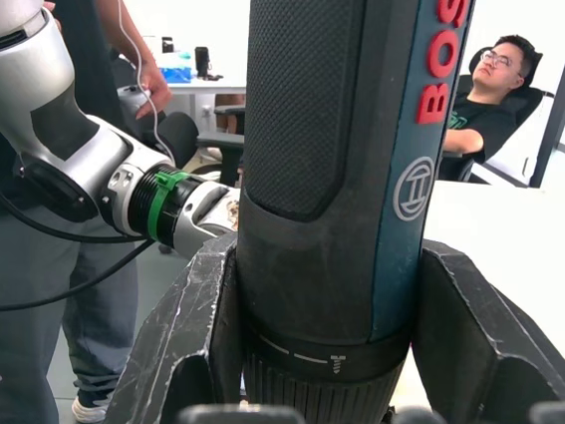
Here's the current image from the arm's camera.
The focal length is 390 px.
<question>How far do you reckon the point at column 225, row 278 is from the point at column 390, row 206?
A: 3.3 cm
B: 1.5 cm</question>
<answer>A</answer>
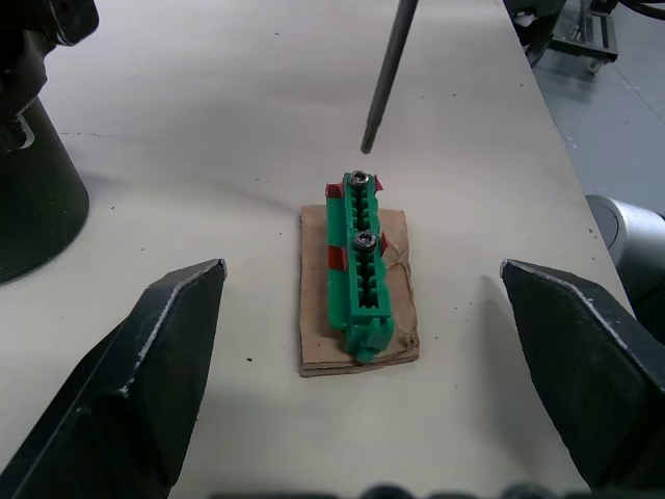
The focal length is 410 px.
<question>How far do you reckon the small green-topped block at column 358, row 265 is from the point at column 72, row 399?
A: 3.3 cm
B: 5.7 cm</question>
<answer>B</answer>
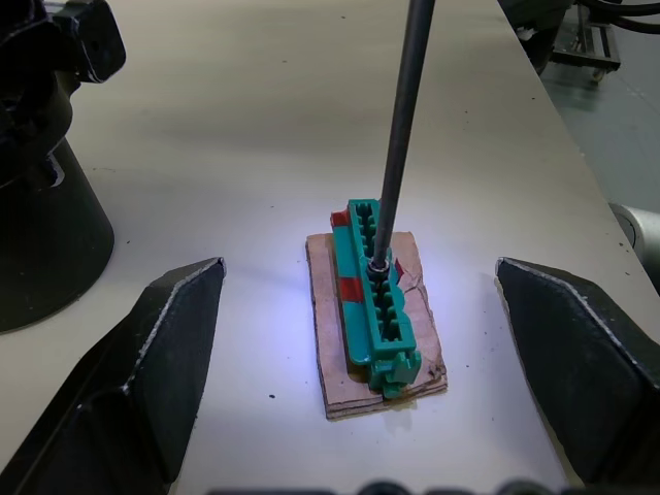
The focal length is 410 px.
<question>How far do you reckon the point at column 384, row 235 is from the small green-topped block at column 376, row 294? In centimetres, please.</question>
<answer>1.5 cm</answer>
